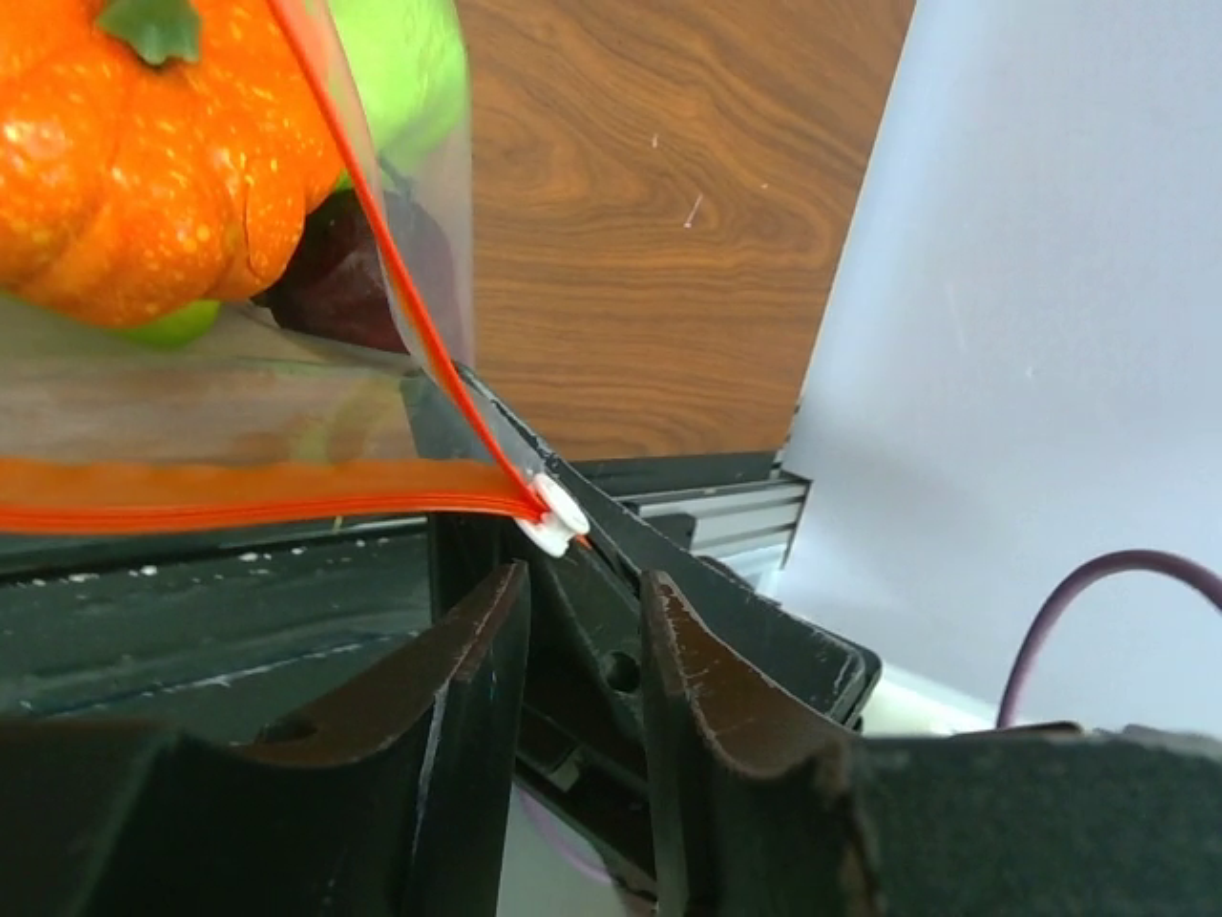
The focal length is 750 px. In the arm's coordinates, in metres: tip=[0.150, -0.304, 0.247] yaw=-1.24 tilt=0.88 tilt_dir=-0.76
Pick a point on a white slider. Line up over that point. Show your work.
White slider: pixel (562, 512)
Spot straight below the gripper: (161, 337)
Gap right in the picture ≈ 0.013 m
Gap up in the picture ≈ 0.003 m
Picture right, in the arm's axes = (cos(yaw), sin(yaw)) = (cos(-1.24), sin(-1.24)) = (0.325, -0.946)
Picture up, in the arm's axes = (-sin(yaw), cos(yaw)) = (0.946, 0.325)
Move = gap right * picture right + gap up * picture up = 0.013 * (0.325, -0.946) + 0.003 * (0.946, 0.325) = (0.007, -0.011) m
Target = tip + move = (0.150, -0.304) + (0.007, -0.011) = (0.157, -0.315) m
Distance to move = sqrt(0.007^2 + (-0.011)^2) = 0.013 m
Already lined up (within 0.02 m)? 0.013 < 0.02, so yes
